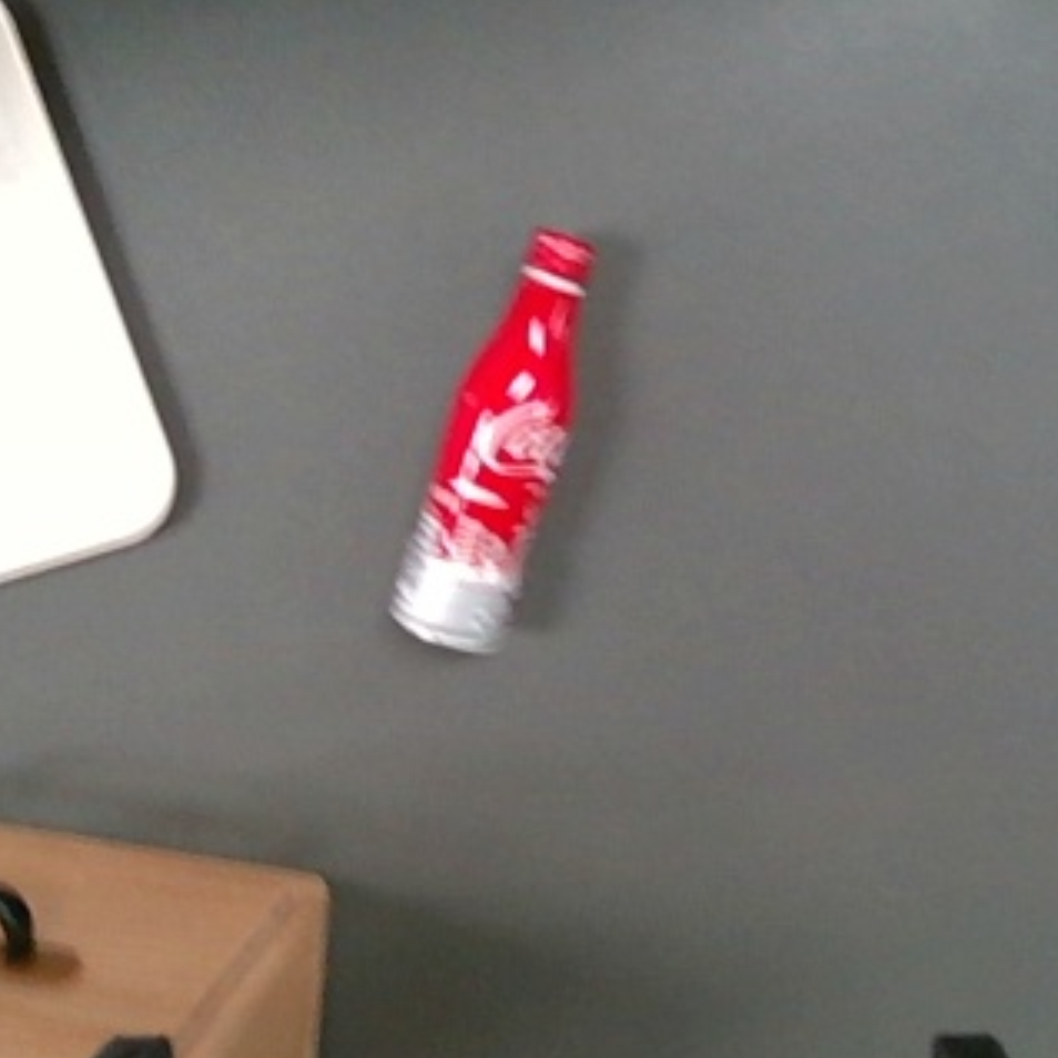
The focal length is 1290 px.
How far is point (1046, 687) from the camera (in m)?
0.61
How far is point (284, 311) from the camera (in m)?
0.59
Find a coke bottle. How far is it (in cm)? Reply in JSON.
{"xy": [514, 410], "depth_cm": 56.2}
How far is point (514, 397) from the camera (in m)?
0.56
